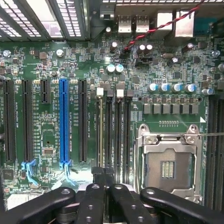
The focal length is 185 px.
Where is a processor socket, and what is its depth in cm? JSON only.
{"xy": [168, 161], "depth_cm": 20.6}
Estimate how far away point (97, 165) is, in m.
0.21
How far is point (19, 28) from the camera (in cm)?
16.8
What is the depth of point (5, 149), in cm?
20.1
